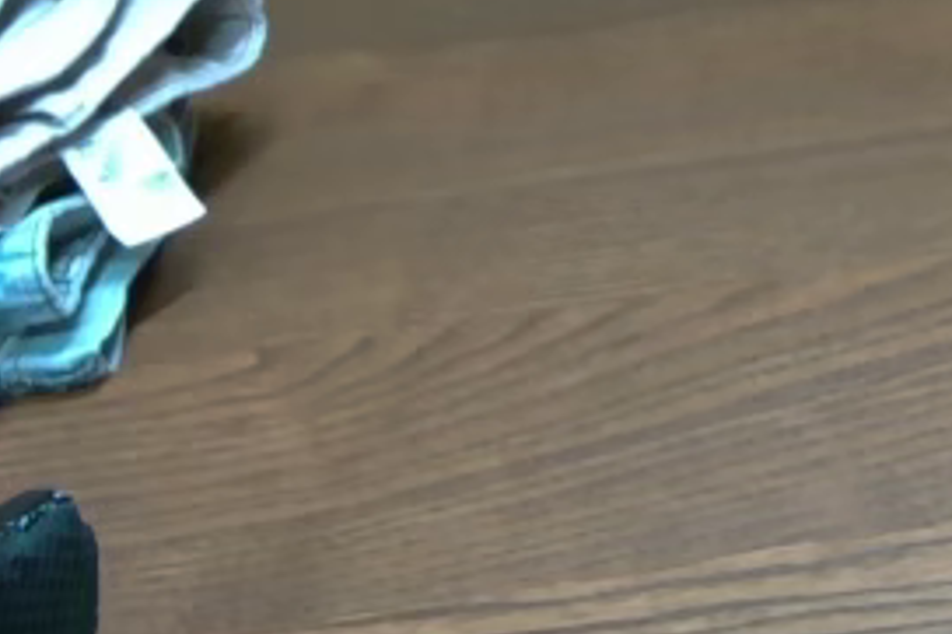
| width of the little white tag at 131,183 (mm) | 32 |
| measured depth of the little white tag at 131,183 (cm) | 40 |
